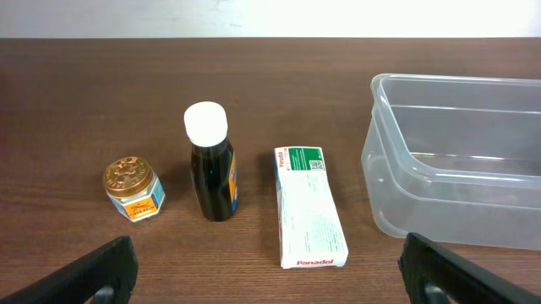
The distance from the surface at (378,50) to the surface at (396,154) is 411 mm.
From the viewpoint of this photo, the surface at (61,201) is 275 mm away.
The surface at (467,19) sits 560 mm from the camera.
